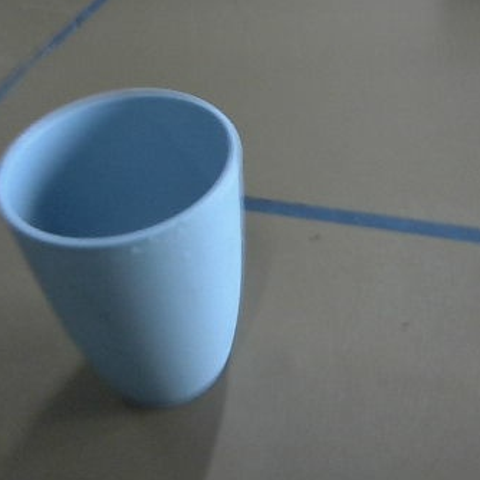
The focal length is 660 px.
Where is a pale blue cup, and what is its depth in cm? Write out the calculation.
Position in the image: (118, 191)
Edge pixels: (118, 91), (118, 391)
Apparent span = 391 - 91 = 300 px
Real span ≈ 11.4 cm
Distance from the camera = focal length * real span / apparent span = 660 * 11.4 / 300 = 25.1 cm
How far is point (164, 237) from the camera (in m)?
0.198
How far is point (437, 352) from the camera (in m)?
0.275
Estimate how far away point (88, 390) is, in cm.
26.8
